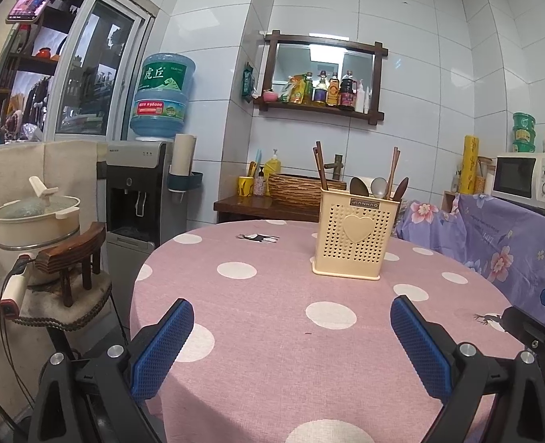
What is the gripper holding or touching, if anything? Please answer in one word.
Nothing

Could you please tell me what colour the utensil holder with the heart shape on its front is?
Cream

Is the worktop at pixel (x=275, y=361) more remote from the camera than the point at (x=449, y=138)? Yes or no?
No

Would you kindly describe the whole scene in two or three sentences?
This is a tiled room with a round table covered by a pink cloth with white spots, and a cream holder full of utensils stands on it. A water dispenser with a large blue bottle and a pot with a glass lid are on the left, while a mirrored shelf of bottles hangs on the back wall. On the right, a white microwave sits near a purple floral cloth.

